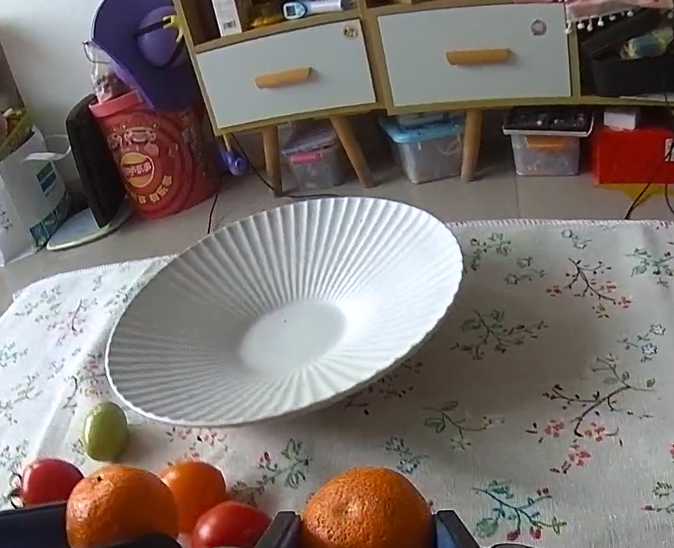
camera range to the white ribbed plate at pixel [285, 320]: 0.361 metres
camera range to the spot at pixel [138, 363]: 0.316 metres
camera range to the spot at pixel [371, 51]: 1.103 metres
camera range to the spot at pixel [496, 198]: 1.154 metres
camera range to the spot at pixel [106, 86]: 1.352 metres
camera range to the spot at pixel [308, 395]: 0.258 metres
